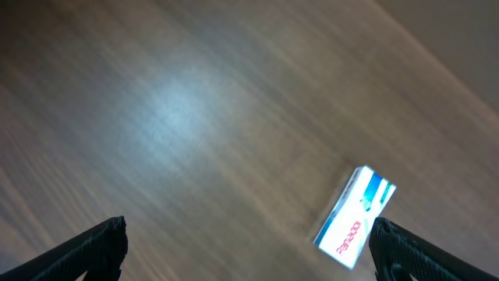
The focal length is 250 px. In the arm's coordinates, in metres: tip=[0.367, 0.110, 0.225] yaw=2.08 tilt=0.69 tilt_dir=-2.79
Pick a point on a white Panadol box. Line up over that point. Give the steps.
White Panadol box: at (344, 233)
Going straight down, the gripper lands at: (224, 208)
Offset right in the image ≈ 0.147 m
Offset up in the image ≈ -0.028 m
Image right, in the arm's axes = (cos(yaw), sin(yaw)) = (cos(2.08), sin(2.08)) = (-0.487, 0.873)
Image up, in the arm's axes = (-sin(yaw), cos(yaw)) = (-0.873, -0.487)
Move = offset right × image right + offset up × image up = 0.147 × (-0.487, 0.873) + (-0.028) × (-0.873, -0.487) = (-0.047, 0.142) m
Goal = tip + move = (0.367, 0.110) + (-0.047, 0.142) = (0.320, 0.252) m
Distance to move = √((-0.047)² + 0.142²) = 0.150 m
Lined up before moving (within 0.02 m)? 0.150 ≥ 0.02, so no
